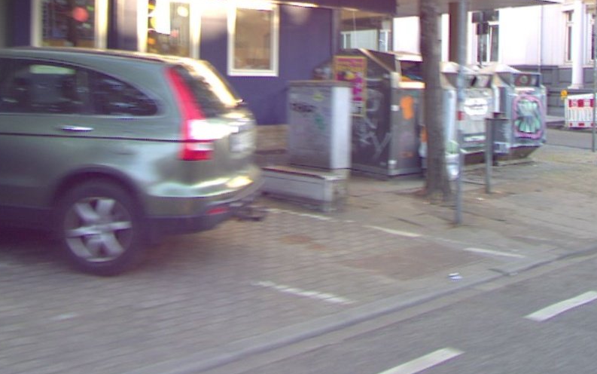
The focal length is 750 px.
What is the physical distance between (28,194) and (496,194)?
6127mm

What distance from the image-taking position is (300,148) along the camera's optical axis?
9.07 metres

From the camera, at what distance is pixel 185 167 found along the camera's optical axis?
546cm

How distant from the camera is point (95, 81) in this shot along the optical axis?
560 cm

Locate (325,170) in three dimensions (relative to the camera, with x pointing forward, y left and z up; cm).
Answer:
(857, -29, 19)

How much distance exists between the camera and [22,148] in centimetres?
563

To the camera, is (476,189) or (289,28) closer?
(476,189)

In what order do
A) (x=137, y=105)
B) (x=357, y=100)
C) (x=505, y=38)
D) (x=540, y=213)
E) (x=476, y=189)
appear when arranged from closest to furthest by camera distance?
(x=137, y=105)
(x=540, y=213)
(x=476, y=189)
(x=357, y=100)
(x=505, y=38)

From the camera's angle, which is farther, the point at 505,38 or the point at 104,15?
the point at 505,38

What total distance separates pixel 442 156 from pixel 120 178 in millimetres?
4965

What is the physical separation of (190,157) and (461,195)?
486 cm

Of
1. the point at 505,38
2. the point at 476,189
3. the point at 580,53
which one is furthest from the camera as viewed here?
the point at 505,38

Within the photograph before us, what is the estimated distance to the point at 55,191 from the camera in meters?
5.58

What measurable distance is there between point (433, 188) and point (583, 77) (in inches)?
871

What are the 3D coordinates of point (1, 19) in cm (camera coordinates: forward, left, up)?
(985, 413, 220)

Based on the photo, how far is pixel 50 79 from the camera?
5.71m

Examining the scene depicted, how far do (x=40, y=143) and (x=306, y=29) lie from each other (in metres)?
9.19

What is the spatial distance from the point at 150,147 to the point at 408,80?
5967 mm

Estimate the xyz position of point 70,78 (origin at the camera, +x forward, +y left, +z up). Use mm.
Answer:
(5661, 1786, 804)

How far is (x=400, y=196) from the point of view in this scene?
30.1 ft

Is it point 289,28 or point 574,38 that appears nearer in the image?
point 289,28

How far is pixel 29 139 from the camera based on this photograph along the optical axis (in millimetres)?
5568

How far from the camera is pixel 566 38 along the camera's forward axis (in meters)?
30.5
